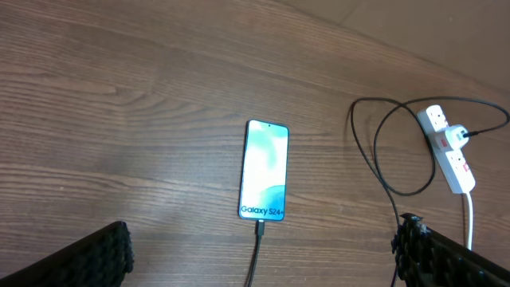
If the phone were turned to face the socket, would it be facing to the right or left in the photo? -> right
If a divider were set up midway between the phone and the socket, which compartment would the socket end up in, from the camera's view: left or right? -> right
